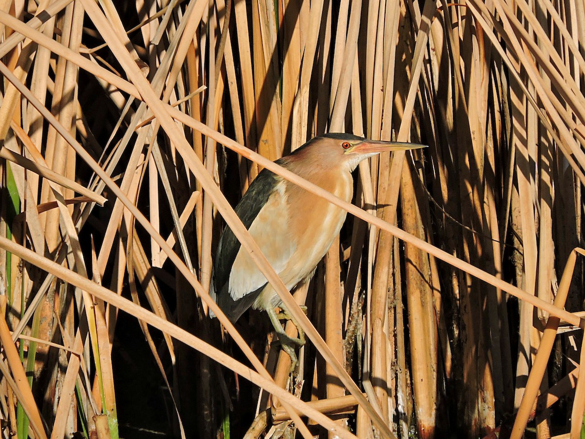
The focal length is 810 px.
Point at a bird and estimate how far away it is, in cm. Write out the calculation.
Position in the image: (290, 225)
Endpoints: (228, 317), (351, 134)
Size in pixels = √((351 - 228)² + (317 - 134)²) = 220 px
Real size ≈ 17.3 cm
Distance = focal length · real size / size in pixels = 810 · 17.3 / 220 = 63.7 cm
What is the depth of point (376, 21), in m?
0.572
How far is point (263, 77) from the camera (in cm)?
60.9
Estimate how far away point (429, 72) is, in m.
0.638
